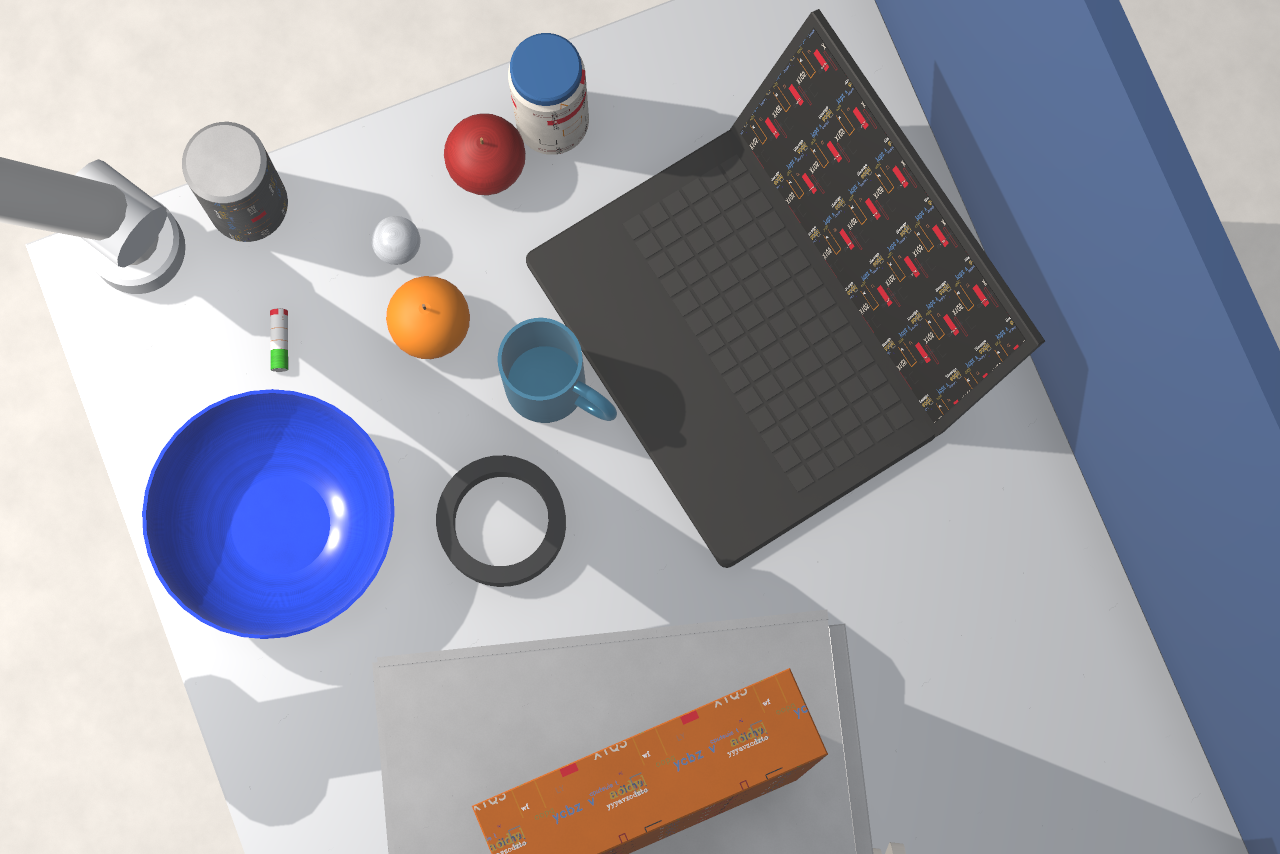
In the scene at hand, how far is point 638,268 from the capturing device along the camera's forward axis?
1.988 metres

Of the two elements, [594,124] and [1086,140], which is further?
[594,124]

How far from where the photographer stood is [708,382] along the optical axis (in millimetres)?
1970

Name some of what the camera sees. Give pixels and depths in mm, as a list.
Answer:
- box (661,777): 1294 mm
- bowl (268,514): 1959 mm

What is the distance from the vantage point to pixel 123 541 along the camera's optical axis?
111.82 inches

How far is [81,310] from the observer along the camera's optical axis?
1996mm

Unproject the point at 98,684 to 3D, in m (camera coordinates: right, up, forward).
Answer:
(-0.624, -0.297, 2.809)

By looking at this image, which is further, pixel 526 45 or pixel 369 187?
pixel 369 187

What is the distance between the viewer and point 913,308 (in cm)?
190.6

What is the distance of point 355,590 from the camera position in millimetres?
1909

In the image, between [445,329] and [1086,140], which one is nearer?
[1086,140]

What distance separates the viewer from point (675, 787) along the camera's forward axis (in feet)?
4.242

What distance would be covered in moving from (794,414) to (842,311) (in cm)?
9.4

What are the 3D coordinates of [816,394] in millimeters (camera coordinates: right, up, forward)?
(142, 26, 1967)

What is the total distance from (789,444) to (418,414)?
0.989ft

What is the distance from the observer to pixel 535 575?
194.4 cm

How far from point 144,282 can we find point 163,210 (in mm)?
92

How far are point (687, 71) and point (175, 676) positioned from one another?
3.706 ft
